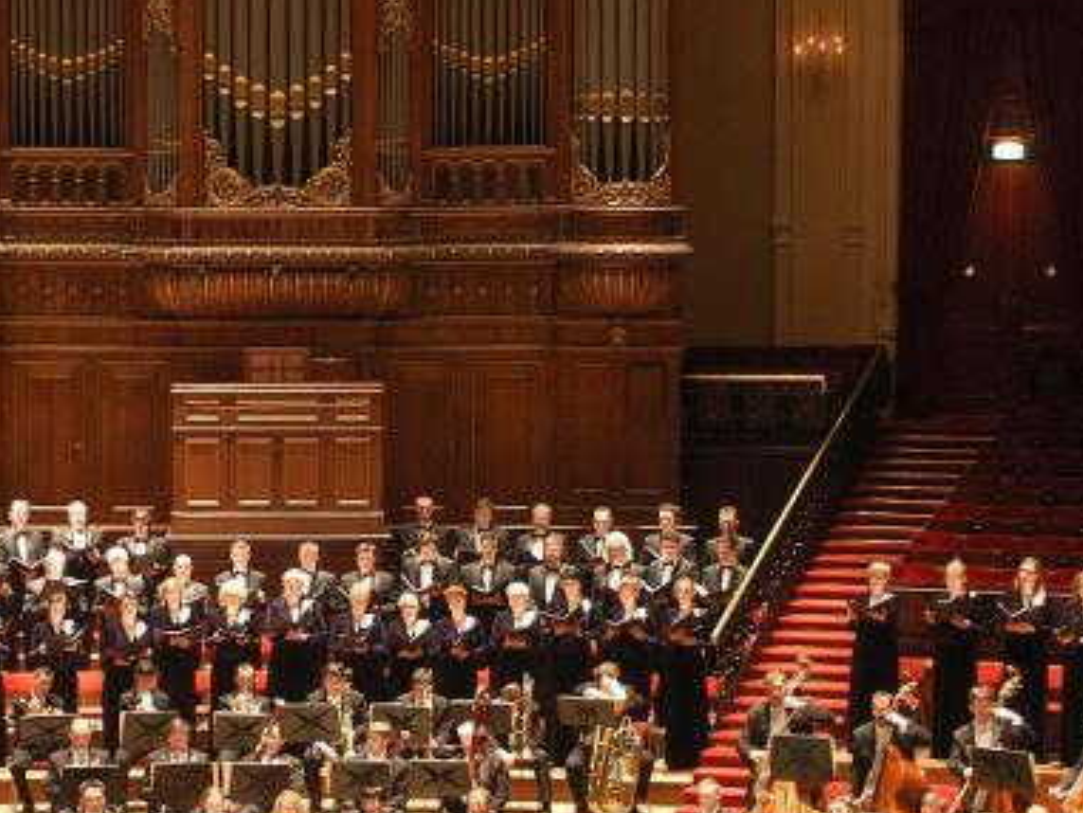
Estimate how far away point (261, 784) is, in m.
18.02
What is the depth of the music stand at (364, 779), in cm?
1825.0
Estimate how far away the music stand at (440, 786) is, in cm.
1817.2
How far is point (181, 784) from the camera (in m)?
17.94
